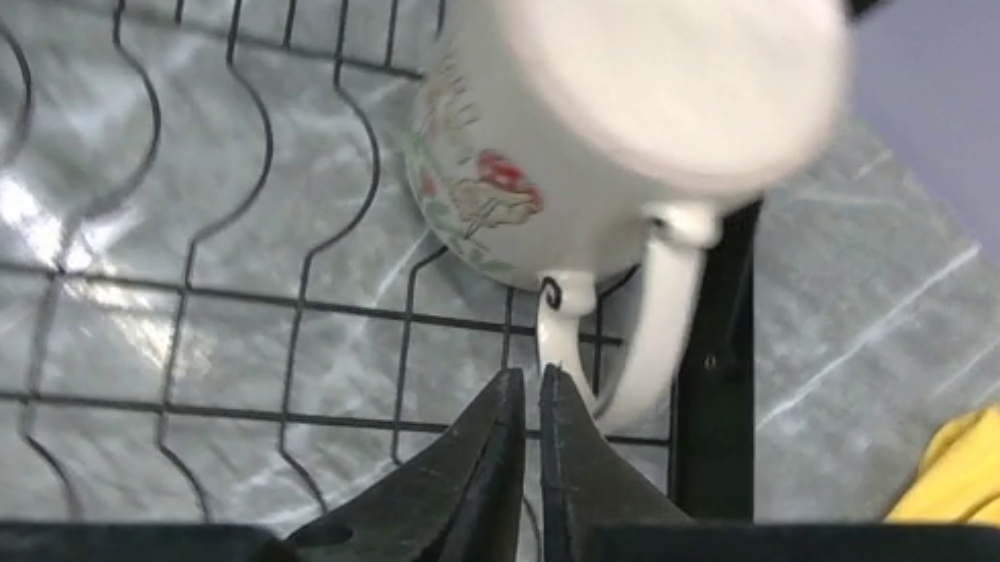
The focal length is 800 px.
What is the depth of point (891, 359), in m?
0.374
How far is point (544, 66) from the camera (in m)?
0.182
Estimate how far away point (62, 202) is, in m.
0.262
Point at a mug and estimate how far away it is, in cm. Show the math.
Pixel: (640, 66)
Opposite edges: (456, 7), (750, 198)
Apparent span = √((750 − 456)² + (198 − 7)²) = 351 px
Real span ≈ 8.8 cm
Depth = focal length × real span / apparent span = 800 × 8.8 / 351 = 20.1 cm
